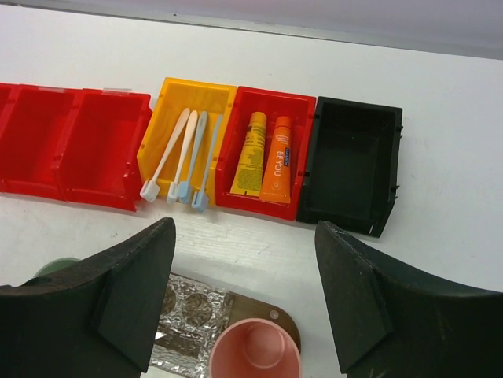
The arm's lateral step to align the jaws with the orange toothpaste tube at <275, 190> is 4.0 centimetres right.
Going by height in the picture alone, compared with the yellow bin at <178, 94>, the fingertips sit lower.
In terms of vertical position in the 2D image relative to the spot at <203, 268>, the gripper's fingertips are further up.
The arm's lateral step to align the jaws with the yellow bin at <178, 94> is 11.5 centimetres left.
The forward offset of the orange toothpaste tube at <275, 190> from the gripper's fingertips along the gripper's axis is 20.6 centimetres.
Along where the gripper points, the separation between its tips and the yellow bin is 36.8 centimetres.
